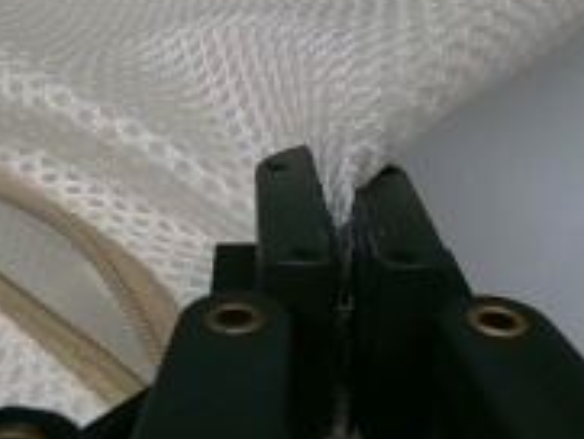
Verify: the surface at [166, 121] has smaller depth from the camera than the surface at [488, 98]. yes
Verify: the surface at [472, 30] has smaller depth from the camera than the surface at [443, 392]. no
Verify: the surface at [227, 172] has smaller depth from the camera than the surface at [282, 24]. yes
